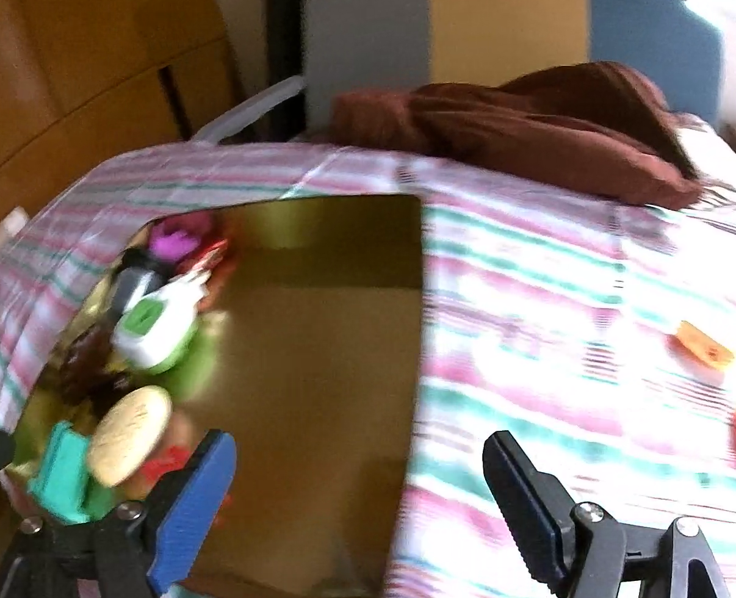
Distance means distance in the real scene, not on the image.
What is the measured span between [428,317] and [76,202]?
2.472 ft

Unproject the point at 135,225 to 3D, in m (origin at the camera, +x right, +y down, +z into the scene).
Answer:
(-0.317, -0.108, 0.440)

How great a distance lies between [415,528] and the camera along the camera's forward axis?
16.6 cm

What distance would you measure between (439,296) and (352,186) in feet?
0.624

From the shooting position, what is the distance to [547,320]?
0.255 metres

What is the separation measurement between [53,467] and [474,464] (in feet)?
0.866

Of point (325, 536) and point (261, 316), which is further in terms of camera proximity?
point (261, 316)

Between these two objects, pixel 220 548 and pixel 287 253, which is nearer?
pixel 220 548

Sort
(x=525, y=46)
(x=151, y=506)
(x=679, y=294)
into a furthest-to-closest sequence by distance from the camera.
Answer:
(x=525, y=46)
(x=679, y=294)
(x=151, y=506)

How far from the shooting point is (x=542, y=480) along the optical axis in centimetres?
7.9

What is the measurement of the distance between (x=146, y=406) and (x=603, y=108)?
617mm

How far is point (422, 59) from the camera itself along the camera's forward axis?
2.613 feet

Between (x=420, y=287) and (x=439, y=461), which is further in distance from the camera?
(x=420, y=287)

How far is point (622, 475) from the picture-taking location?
17.0 centimetres

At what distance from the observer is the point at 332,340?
0.260 metres

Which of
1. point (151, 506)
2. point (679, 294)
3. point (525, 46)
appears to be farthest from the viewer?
point (525, 46)

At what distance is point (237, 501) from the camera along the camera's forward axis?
187 mm

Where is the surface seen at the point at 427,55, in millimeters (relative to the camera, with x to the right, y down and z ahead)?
(150, -610, 785)

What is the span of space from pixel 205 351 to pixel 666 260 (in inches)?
17.02

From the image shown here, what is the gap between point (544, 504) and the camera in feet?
0.231

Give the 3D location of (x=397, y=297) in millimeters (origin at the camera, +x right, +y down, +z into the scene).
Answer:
(22, -1, 281)

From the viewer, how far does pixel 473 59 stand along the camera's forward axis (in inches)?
29.35

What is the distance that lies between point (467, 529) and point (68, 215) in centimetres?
80.2
